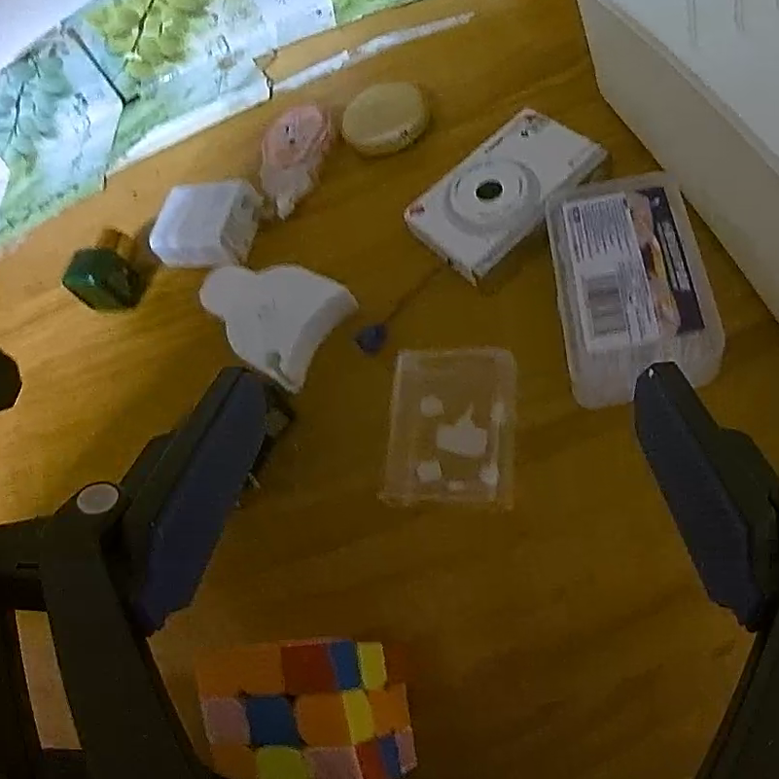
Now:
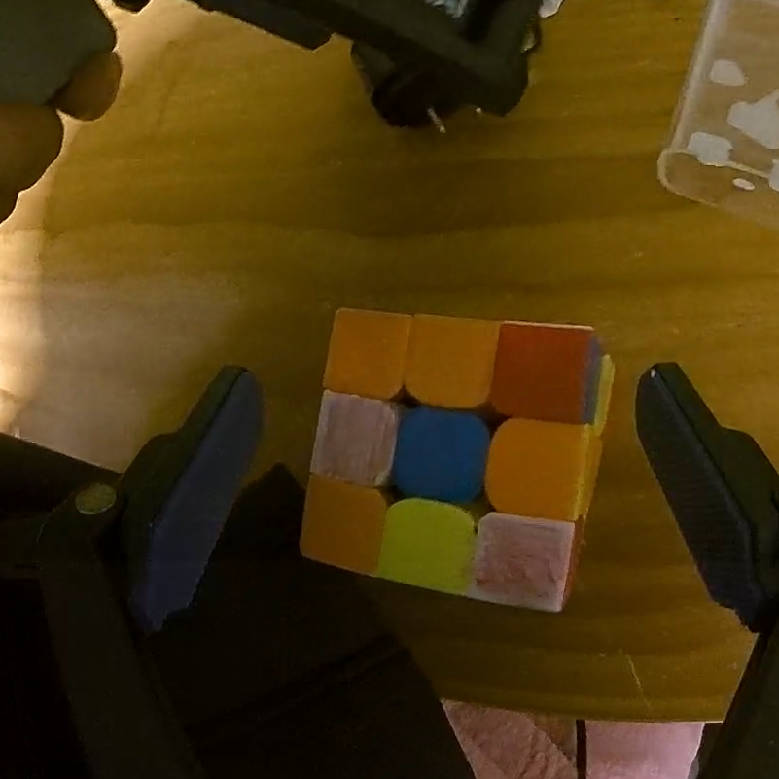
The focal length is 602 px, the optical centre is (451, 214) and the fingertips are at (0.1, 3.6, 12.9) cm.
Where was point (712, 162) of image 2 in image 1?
[429, 479]
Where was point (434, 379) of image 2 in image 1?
[258, 679]
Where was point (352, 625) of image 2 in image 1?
out of view
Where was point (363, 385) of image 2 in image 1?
[218, 690]
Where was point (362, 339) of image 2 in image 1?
[204, 669]
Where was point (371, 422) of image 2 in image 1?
[231, 712]
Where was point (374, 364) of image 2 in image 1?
[221, 676]
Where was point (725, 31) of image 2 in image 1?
[419, 378]
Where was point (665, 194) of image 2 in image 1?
[399, 511]
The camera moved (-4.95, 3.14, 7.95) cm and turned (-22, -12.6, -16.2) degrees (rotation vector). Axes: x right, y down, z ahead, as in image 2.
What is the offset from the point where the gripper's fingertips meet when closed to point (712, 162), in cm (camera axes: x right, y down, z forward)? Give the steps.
In image 1: (429, 479)
Lens distortion: too large to triangulate
Depth ≈ 15.4 cm
Right of the camera ≈ 7.2 cm
Down from the camera ≈ -1.4 cm
From the fingertips = (right, down, depth) − fingertips = (7.2, -1.4, 15.4) − (0.1, 3.6, 12.9) = (7.1, -5.0, 2.5) cm
Is that point where the fingertips would close? no
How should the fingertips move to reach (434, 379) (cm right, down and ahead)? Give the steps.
In image 1: (258, 679)
Lens distortion: too large to triangulate
Depth ≈ 11.1 cm
Right of the camera = (x − centre x) × depth ÷ focal length = (434 − 451) × 11.1 ÷ 602 = -0.3 cm
Down from the camera = (y − centre y) × depth ÷ focal length = (379 − 214) × 11.1 ÷ 602 = 3.0 cm
From the fingertips = (right, down, depth) − fingertips = (-0.3, 3.0, 11.1) − (0.1, 3.6, 12.9) = (-0.4, -0.6, -1.8) cm
Is that point where the fingertips would close? yes
